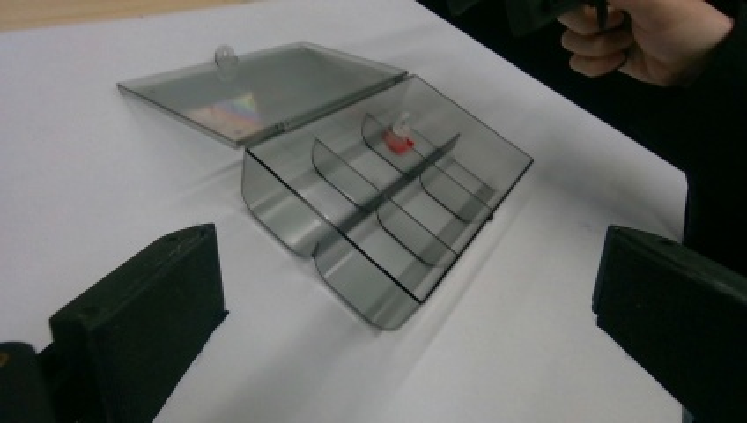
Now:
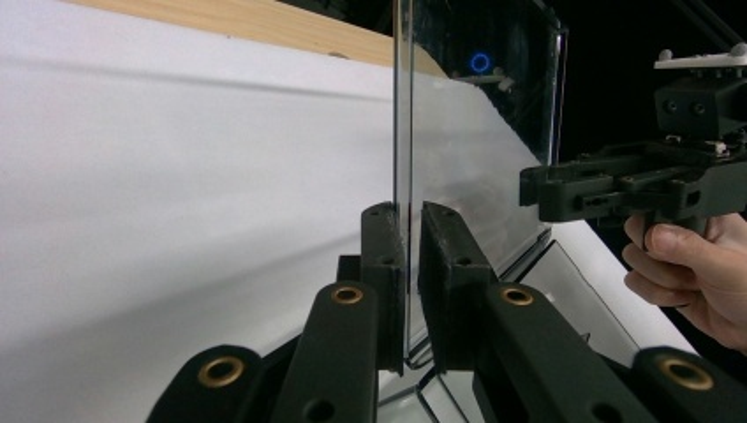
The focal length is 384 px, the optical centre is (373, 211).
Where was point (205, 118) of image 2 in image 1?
[134, 71]
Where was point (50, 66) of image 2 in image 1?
[32, 66]
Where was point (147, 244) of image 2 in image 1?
[113, 138]
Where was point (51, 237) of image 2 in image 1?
[62, 141]
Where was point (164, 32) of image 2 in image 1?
[95, 28]
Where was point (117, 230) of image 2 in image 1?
[95, 134]
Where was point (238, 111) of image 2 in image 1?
[157, 62]
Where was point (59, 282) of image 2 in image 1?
[72, 159]
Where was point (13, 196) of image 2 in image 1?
[38, 128]
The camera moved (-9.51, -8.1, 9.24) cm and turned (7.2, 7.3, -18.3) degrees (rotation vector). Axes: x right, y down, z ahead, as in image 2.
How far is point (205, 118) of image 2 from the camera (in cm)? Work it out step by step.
Same point in image 1: (134, 71)
Lens distortion: small
Without the rotation = (134, 71) rotated by (-7.2, -7.3, 18.3) degrees = (128, 37)
Disparity in y = 37 − 118 = -81 px
Pixels from centre = 37 − 211 = -174 px
Depth = (focal length × move down − pixels from centre × move ahead) / disparity = (384 × (-8.1) − (-174) × 9.24) / (-81) = (-3110.4 − (-1607.76)) / (-81) = -1502.64 / (-81) = 18.6 cm
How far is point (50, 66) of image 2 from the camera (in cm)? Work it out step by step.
Same point in image 1: (32, 66)
Lens distortion: small
Without the rotation = (32, 66) rotated by (-7.2, -7.3, 18.3) degrees = (21, -7)
Disparity in y = -7 − 66 = -73 px
Pixels from centre = -7 − 211 = -218 px
Depth = (focal length × move down − pixels from centre × move ahead) / disparity = (384 × (-8.1) − (-218) × 9.24) / (-73) = (-3110.4 − (-2014.32)) / (-73) = -1096.08 / (-73) = 15.0 cm
